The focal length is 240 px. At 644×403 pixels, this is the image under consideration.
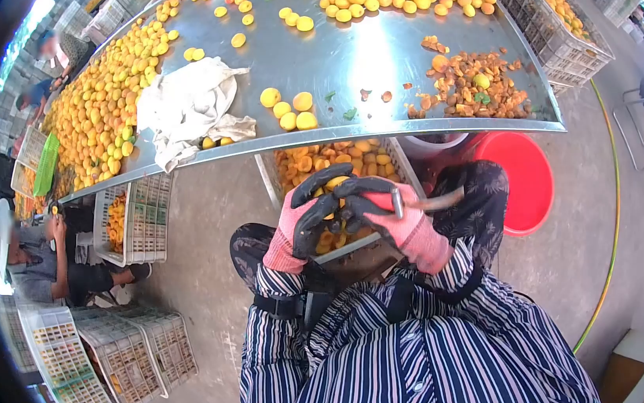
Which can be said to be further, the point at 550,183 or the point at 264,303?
the point at 550,183

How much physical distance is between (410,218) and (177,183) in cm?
110.4

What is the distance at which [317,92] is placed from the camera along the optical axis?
1.656 feet

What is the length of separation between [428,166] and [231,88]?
0.656 meters

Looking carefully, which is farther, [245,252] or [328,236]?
[328,236]

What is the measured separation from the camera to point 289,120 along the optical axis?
0.473m

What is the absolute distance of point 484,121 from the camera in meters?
0.379

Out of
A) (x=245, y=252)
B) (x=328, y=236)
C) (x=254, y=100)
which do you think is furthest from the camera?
(x=328, y=236)

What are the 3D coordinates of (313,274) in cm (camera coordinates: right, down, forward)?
(-1.9, 15.5, 50.2)

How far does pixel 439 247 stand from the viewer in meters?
0.265

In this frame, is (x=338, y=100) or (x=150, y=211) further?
(x=150, y=211)

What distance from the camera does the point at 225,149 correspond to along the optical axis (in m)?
0.468

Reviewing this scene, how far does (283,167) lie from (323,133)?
39.1 centimetres

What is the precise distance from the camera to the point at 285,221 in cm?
30.3

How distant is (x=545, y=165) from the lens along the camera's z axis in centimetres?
49.1

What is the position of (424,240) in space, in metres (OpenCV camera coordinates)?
(0.120, 0.047, 0.264)

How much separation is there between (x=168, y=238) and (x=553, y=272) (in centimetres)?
179.8

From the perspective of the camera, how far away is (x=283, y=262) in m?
0.308

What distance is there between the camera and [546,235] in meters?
0.707

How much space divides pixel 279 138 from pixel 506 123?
18.29 inches

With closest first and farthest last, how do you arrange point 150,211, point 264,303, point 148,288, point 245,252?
point 264,303 < point 245,252 < point 150,211 < point 148,288

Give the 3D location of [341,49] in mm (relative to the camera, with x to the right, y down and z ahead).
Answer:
(40, -381, 521)

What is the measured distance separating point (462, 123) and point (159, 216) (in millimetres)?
1191
